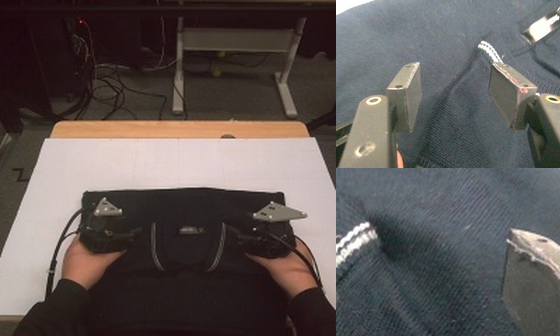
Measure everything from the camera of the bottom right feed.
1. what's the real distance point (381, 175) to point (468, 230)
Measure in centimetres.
approx. 5.8 cm
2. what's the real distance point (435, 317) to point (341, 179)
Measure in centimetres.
approx. 9.0 cm
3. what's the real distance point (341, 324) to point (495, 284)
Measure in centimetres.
approx. 5.2 cm
